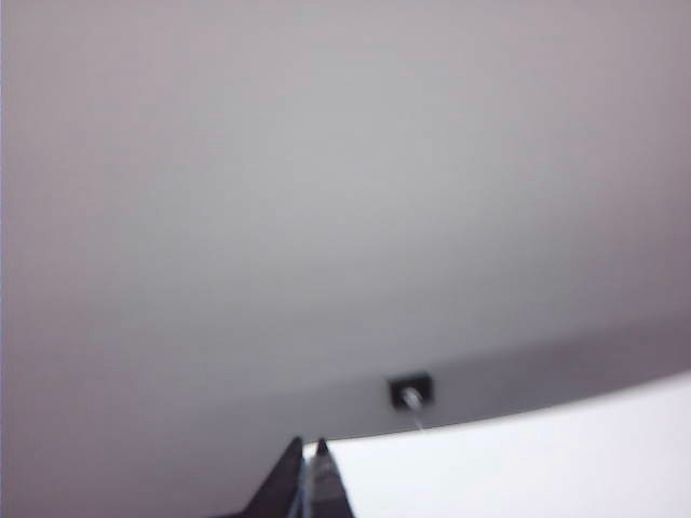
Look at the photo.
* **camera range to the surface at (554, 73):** 68cm
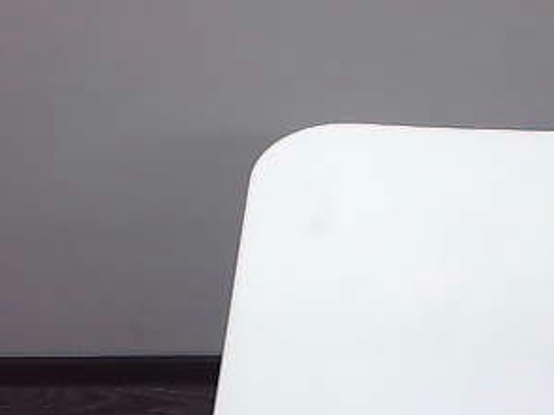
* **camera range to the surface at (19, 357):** 119cm
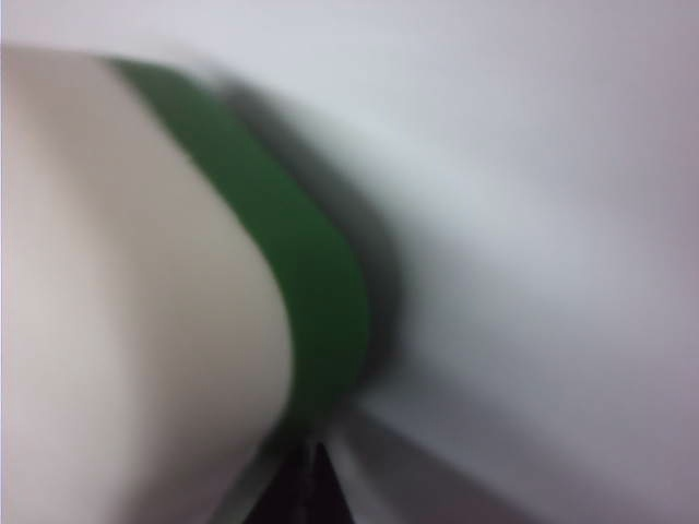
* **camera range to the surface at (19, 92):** 8cm
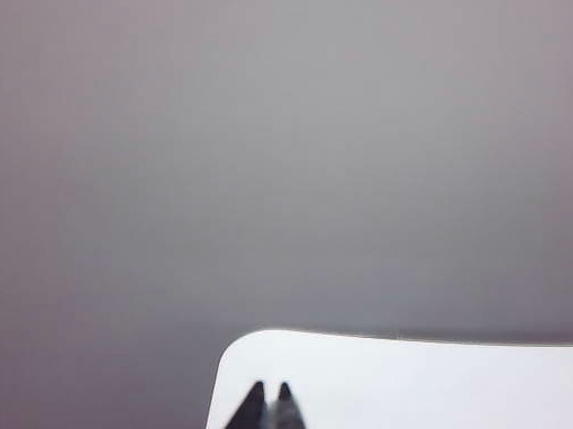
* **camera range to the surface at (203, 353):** 94cm
